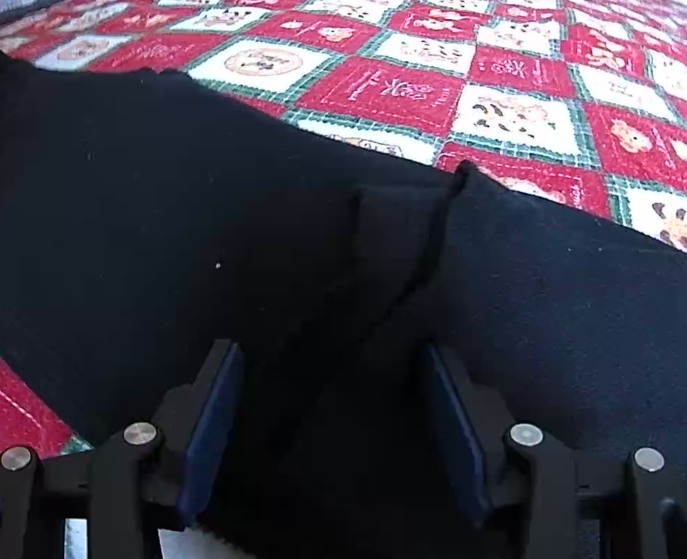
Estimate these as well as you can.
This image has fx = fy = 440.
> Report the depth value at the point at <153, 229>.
Depth: 149 millimetres.
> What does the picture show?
Two gripper fingers are over a piece of dark fabric lying on a red, white and green patchwork-patterned cloth.
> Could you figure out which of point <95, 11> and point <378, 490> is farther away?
It's point <95, 11>.
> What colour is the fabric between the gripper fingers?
It is black.
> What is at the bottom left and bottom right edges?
Robot gripper fingers
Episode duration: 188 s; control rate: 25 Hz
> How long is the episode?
The episode is 188 s long.
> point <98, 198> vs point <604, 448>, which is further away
Point <98, 198> is the farther one.
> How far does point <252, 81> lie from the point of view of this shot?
Point <252, 81> sits about 245 millimetres away.
